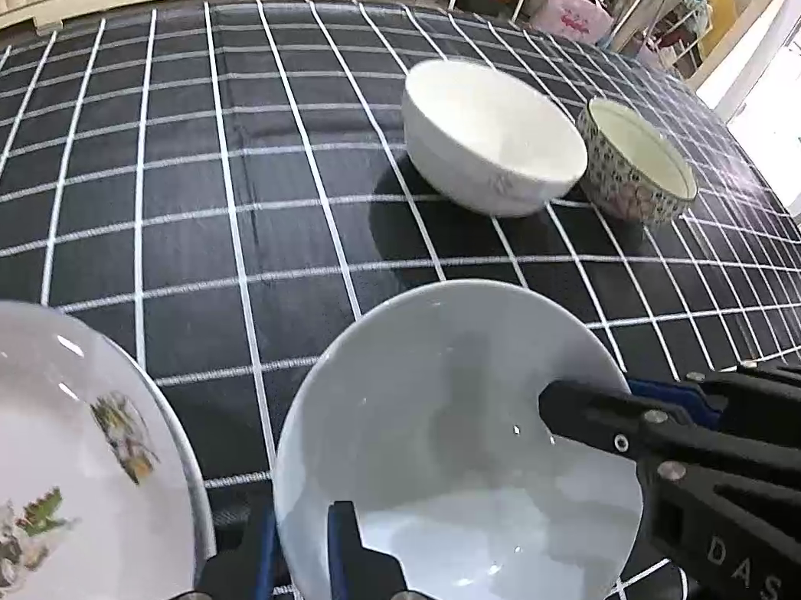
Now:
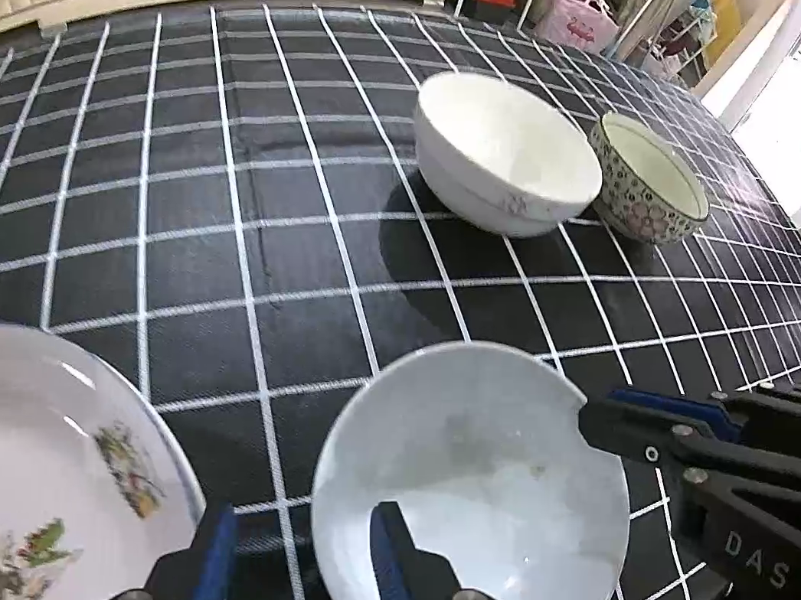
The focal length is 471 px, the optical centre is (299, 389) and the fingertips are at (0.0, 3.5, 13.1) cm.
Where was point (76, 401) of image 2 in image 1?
[75, 373]
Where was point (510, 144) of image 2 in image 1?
[496, 127]
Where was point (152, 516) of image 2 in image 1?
[146, 480]
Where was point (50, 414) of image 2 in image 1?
[49, 386]
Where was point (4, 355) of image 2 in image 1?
[5, 331]
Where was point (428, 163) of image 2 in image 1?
[415, 146]
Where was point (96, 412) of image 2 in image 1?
[94, 383]
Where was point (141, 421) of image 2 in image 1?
[138, 390]
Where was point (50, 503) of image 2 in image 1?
[48, 472]
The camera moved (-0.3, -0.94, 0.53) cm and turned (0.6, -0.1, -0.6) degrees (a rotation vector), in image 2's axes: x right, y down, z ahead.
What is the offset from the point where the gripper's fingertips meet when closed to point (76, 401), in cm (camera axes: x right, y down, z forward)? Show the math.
Same point in image 1: (75, 373)
Lens distortion: too large to triangulate
Depth by eye ≈ 15.1 cm
Right of the camera ≈ -7.8 cm
Down from the camera ≈ 0.4 cm
From the fingertips = (right, down, depth) - fingertips = (-7.8, 0.4, 15.1) - (0.0, 3.5, 13.1) = (-7.8, -3.1, 2.0) cm
Between the fingers? no
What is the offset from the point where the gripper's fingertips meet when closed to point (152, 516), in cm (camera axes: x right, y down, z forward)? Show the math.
Same point in image 1: (146, 480)
Lens distortion: too large to triangulate
Depth by eye ≈ 14.1 cm
Right of the camera ≈ -4.7 cm
Down from the camera ≈ 4.1 cm
From the fingertips = (right, down, depth) - fingertips = (-4.7, 4.1, 14.1) - (0.0, 3.5, 13.1) = (-4.7, 0.6, 1.0) cm
Between the fingers? maybe
